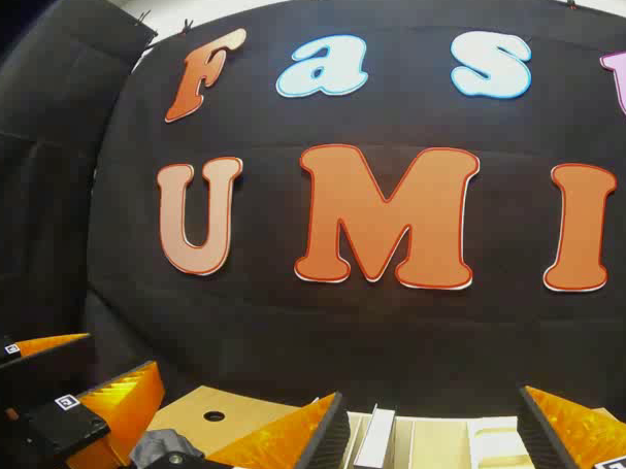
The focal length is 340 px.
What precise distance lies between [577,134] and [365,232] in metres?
0.486

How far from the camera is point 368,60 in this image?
2.142 ft

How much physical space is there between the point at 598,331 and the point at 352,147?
0.669 meters

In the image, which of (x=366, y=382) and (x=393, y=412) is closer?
(x=393, y=412)

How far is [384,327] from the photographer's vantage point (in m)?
0.634

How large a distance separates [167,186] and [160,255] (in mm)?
204

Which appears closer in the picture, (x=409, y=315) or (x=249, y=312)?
(x=409, y=315)

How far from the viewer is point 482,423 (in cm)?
34.0

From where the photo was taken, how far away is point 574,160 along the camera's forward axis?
474 mm

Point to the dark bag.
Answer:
[159, 446]

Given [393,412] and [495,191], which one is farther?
[495,191]

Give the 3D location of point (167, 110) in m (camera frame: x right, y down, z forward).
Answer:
(-0.468, -0.410, 0.868)

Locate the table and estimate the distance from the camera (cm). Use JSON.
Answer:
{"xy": [252, 413], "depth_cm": 69.8}

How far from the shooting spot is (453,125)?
1.880 feet

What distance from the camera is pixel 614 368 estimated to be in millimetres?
434

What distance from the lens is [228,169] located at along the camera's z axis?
0.763 meters

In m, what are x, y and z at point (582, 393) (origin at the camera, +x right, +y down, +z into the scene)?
(0.558, 0.404, 0.467)

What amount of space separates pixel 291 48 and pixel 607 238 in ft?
2.905

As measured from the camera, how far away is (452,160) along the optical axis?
22.35 inches
